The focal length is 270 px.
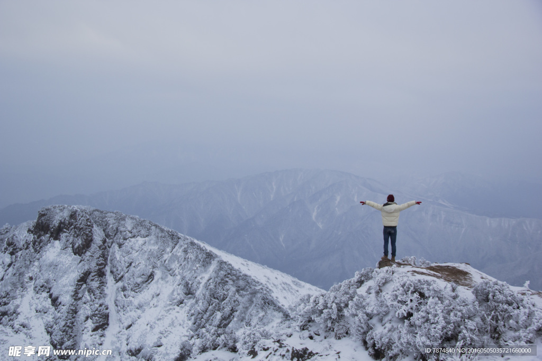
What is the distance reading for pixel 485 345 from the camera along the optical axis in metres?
9.48

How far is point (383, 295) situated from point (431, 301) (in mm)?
2393

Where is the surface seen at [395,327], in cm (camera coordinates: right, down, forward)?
(530, 628, 1167)

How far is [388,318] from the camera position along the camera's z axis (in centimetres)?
1251

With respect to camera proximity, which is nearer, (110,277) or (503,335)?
(503,335)

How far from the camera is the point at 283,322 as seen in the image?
80.7ft

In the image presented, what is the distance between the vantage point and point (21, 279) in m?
30.2

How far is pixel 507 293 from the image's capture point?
35.7 feet

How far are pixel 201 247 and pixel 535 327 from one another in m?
31.2

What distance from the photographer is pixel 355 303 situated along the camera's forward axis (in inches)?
561

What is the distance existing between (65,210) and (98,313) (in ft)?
47.4

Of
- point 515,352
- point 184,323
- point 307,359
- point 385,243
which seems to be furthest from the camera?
point 184,323

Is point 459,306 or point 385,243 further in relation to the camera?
point 385,243

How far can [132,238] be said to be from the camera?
35.0 m

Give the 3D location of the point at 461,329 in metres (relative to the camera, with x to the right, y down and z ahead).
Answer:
(6.83, 5.36, 9.84)

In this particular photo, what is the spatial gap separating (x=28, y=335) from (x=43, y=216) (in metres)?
14.4

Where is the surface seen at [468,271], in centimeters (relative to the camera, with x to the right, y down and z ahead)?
(1144, 528, 1591)

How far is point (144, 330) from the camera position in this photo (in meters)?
27.6

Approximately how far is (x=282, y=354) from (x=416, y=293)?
7219mm

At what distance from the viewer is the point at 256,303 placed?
30328 millimetres

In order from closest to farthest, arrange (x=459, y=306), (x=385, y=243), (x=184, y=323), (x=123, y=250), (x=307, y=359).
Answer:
(x=459, y=306), (x=307, y=359), (x=385, y=243), (x=184, y=323), (x=123, y=250)

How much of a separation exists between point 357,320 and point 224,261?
2327cm

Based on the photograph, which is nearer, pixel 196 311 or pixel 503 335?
pixel 503 335
